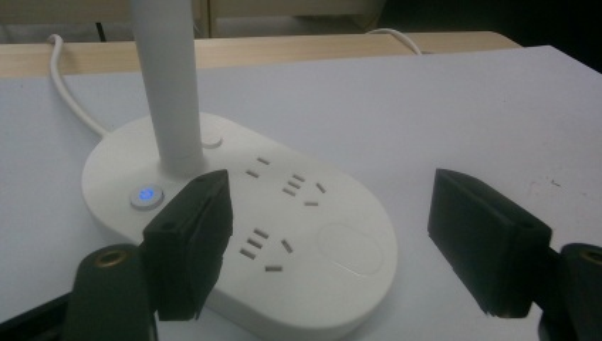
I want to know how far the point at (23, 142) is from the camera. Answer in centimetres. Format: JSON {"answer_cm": 20}
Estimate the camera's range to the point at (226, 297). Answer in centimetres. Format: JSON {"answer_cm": 13}
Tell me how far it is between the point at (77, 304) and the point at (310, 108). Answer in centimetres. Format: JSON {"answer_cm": 25}
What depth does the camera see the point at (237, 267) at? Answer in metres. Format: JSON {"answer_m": 0.14}
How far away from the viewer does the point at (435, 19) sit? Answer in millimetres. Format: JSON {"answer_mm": 1276}
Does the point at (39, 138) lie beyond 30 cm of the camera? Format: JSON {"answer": false}
